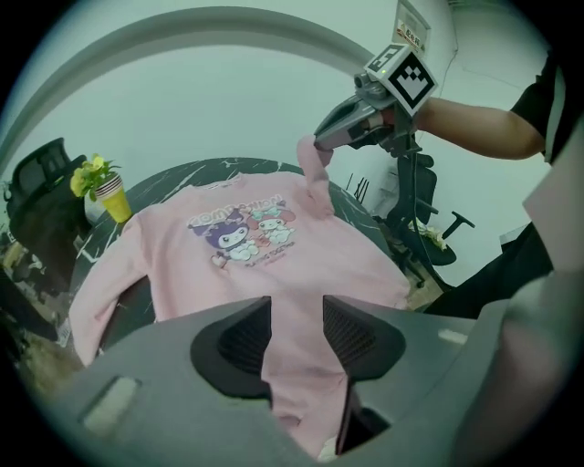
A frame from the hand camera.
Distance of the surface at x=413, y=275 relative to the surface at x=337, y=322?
~1.623 meters
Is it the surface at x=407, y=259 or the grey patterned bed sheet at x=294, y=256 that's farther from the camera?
Grey patterned bed sheet not visible
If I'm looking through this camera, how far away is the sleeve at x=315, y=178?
~0.223 meters
